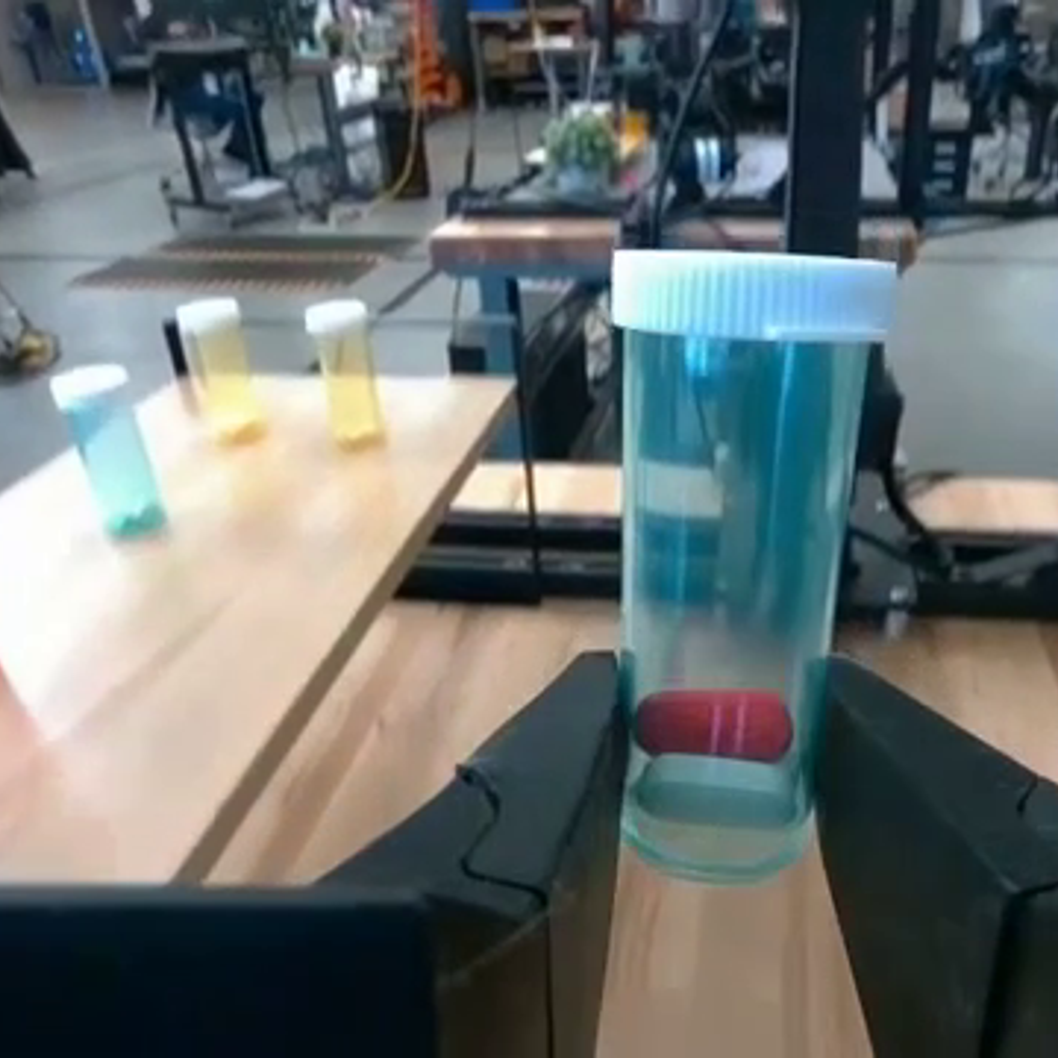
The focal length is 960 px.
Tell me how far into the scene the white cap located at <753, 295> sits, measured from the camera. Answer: About 8.3 cm.
